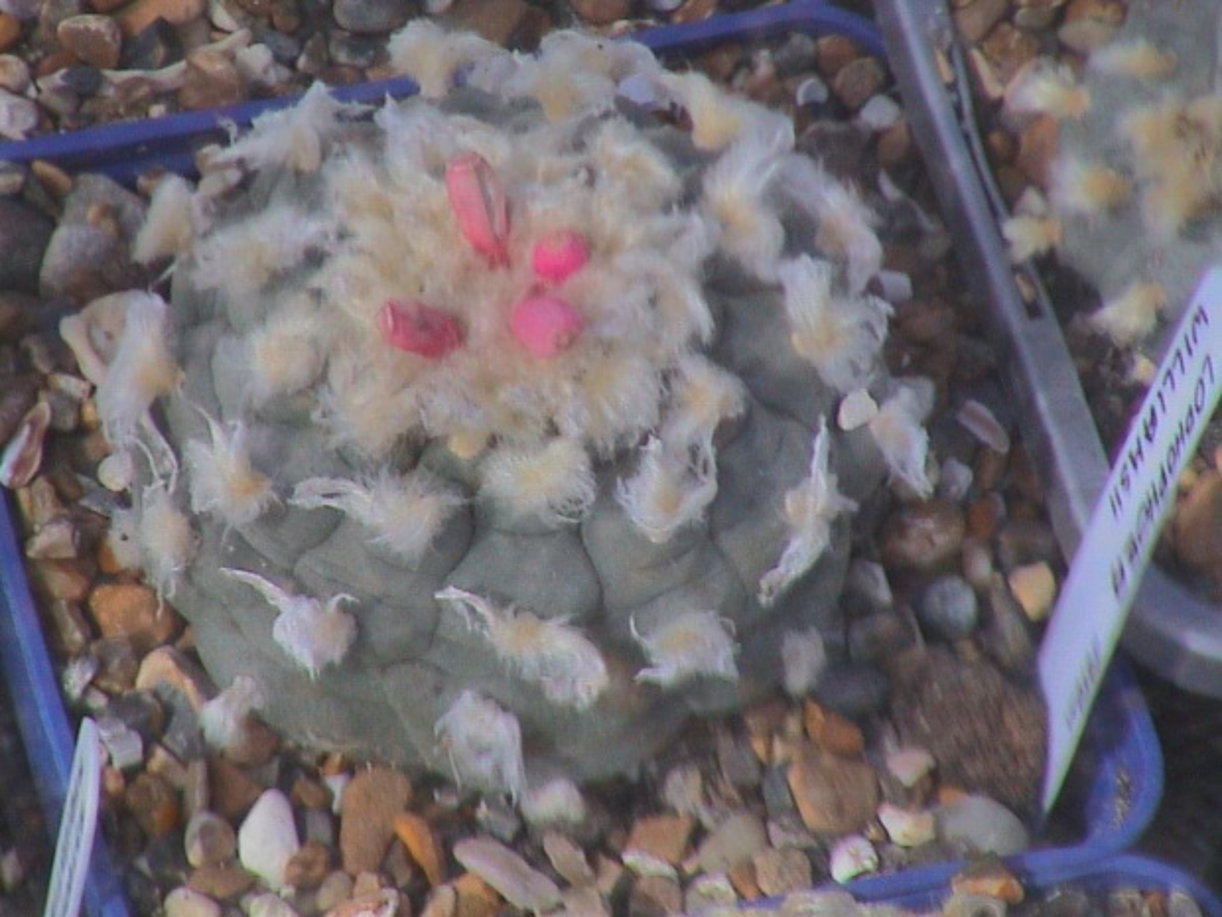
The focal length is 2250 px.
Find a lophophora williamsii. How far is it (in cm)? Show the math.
Position in the image: (513, 409)
Opposite edges: (140, 468), (921, 385)
Apparent size = √((921 − 140)² + (468 − 385)²) = 785 px
Physical size ≈ 7.3 cm
Distance = focal length × physical size / apparent size = 2250 × 7.3 / 785 = 20.9 cm
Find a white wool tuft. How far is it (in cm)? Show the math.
Position in the image: (807, 521)
Opposite edges: (769, 604), (826, 423)
Apparent size = √((826 − 769)² + (604 − 423)²) = 190 px
Physical size ≈ 1.7 cm
Distance = focal length × physical size / apparent size = 2250 × 1.7 / 190 = 20.1 cm
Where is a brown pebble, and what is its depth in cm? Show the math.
Position in the image: (371, 817)
Opposite edges: (349, 874), (387, 768)
Apparent size = √((387 − 349)² + (874 − 768)²) = 113 px
Physical size ≈ 1.2 cm
Distance = focal length × physical size / apparent size = 2250 × 1.2 / 113 = 23.9 cm
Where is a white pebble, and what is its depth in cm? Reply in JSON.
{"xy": [269, 839], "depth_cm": 22.8}
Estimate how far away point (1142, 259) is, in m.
0.235
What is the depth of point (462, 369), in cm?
19.9
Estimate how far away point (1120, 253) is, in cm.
23.8
